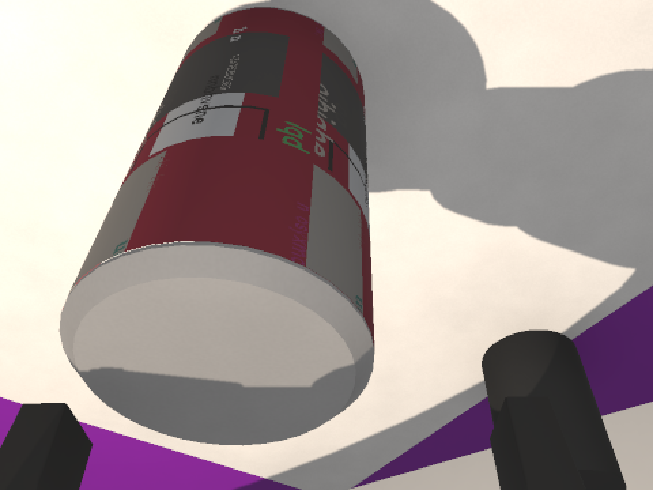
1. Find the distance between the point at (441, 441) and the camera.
About 37.5 cm.
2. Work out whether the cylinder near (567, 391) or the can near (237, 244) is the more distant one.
The cylinder.
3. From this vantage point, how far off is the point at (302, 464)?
About 39.8 cm.
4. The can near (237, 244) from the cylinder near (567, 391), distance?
About 22.1 cm.
